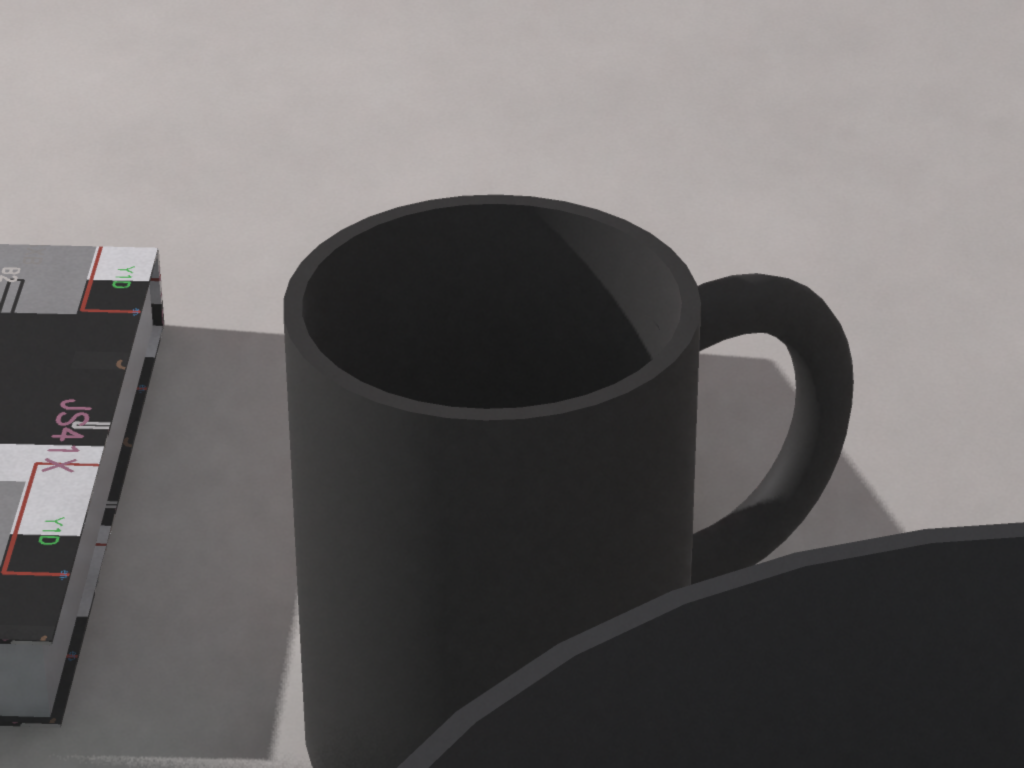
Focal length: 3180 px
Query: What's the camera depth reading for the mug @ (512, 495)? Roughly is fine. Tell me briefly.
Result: It's roughly 479 millimeters from the lens.
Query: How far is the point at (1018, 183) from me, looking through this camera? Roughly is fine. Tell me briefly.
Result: The depth is 697 millimeters.
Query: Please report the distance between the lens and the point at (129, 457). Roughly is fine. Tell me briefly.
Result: It's about 611 millimeters away.
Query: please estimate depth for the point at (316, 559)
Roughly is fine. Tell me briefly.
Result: Approximately 505 millimeters.
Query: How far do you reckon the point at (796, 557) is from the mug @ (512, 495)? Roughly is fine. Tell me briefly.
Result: Somewhere around 90 millimeters.
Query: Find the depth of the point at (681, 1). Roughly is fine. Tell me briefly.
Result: 769 millimeters, roughly.
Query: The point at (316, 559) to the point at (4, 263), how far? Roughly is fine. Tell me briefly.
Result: It comes to 156 millimeters.
